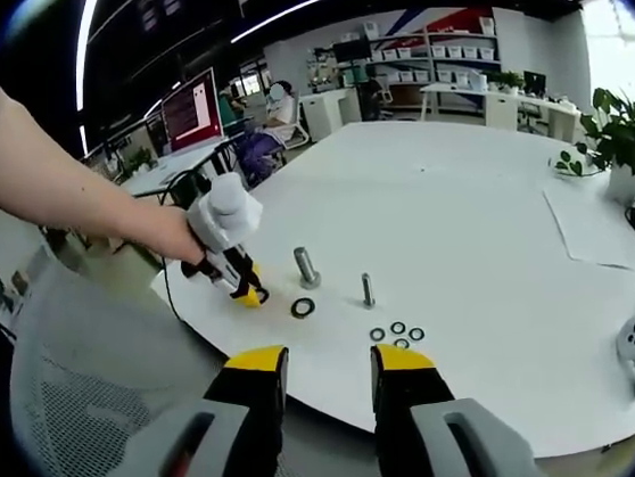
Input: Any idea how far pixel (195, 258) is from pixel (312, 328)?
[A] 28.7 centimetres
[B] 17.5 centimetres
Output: [B] 17.5 centimetres
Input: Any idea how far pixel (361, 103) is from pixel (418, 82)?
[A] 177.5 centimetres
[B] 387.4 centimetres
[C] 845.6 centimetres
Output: [A] 177.5 centimetres
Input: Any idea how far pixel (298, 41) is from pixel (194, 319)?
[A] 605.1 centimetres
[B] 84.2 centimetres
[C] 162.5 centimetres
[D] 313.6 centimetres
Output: [A] 605.1 centimetres
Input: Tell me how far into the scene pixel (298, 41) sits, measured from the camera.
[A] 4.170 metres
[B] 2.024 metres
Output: [A] 4.170 metres
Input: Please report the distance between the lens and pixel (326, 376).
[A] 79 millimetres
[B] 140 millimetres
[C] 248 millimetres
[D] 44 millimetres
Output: [C] 248 millimetres
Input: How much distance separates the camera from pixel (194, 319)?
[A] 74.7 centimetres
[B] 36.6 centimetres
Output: [B] 36.6 centimetres
